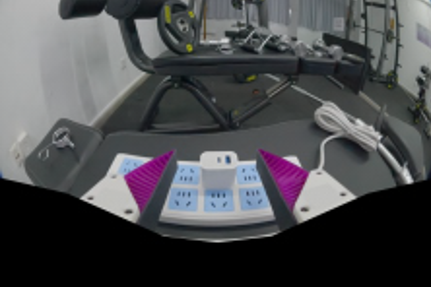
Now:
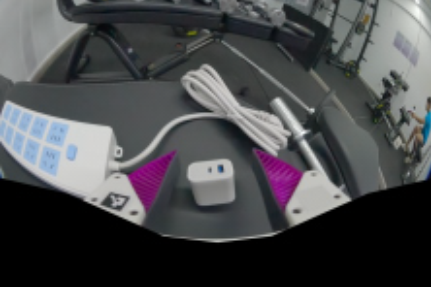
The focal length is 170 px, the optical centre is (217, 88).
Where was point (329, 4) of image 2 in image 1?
[359, 21]
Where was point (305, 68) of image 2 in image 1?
[355, 92]
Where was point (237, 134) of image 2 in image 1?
[351, 145]
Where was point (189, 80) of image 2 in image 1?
[320, 114]
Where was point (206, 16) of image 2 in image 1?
[287, 63]
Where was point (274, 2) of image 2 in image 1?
[312, 33]
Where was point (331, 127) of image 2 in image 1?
[393, 129]
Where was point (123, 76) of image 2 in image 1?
[205, 124]
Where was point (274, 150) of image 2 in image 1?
[375, 146]
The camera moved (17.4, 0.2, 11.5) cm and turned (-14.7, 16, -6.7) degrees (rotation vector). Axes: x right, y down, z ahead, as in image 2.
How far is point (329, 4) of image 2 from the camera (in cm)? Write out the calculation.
In image 1: (359, 21)
Lens distortion: too large to triangulate
Depth by eye ~ 369.7 cm
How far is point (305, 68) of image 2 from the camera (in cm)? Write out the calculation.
In image 1: (355, 92)
Lens distortion: too large to triangulate
Depth by eye ~ 213.3 cm
